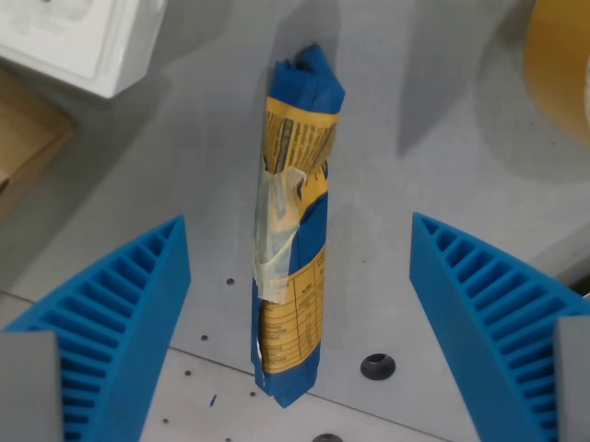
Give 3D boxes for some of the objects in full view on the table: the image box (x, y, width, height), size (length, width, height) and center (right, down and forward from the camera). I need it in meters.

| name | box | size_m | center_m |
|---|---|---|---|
| blue and yellow wrapper | [251, 45, 94, 362] | [0.147, 0.030, 0.038] | [-0.001, 0.007, 0.231] |

